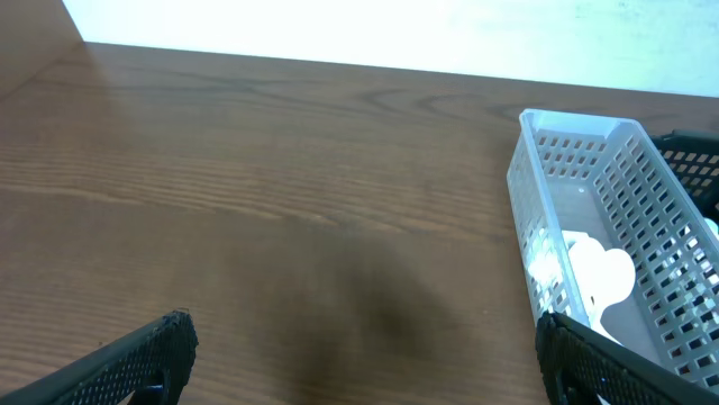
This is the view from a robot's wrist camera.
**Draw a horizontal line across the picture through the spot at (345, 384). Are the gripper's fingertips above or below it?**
Above

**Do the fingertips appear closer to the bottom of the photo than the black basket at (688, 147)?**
Yes

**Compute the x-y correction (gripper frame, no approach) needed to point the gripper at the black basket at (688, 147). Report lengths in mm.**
Right by 337 mm, then down by 40 mm

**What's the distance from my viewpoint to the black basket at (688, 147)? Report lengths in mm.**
373 mm

